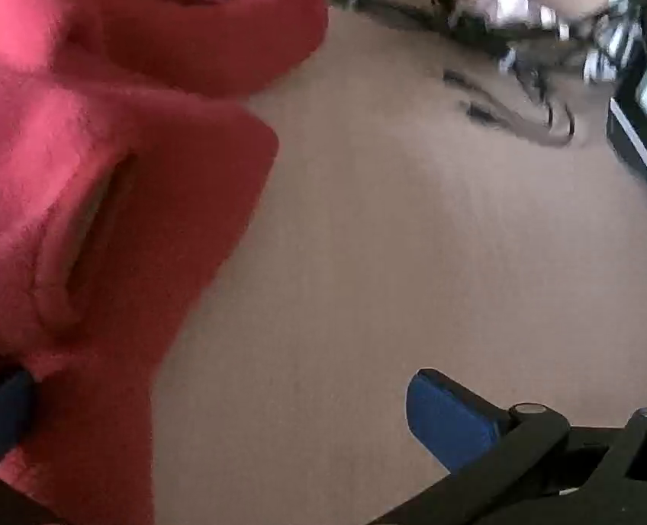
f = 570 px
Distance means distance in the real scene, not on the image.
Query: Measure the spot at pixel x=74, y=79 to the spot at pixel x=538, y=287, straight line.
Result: The distance is about 22.3 cm.
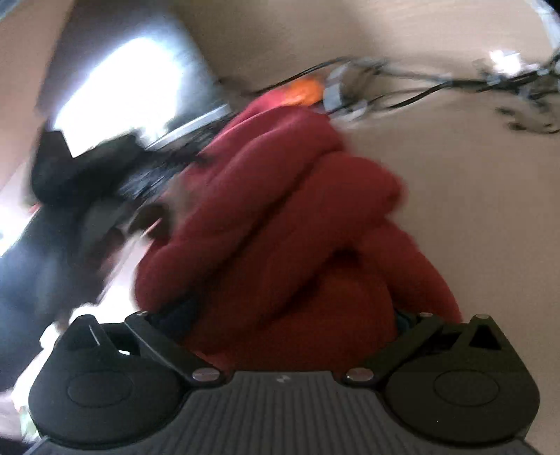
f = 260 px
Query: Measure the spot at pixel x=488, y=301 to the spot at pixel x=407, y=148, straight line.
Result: The distance is about 21.4 cm.
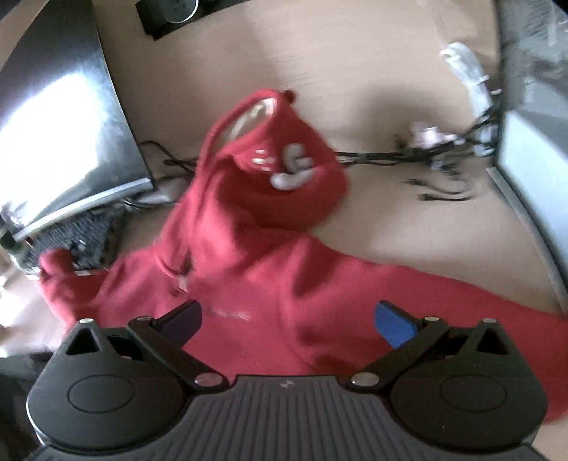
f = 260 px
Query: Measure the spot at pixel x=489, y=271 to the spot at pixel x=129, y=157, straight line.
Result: The distance is about 50.0 cm.
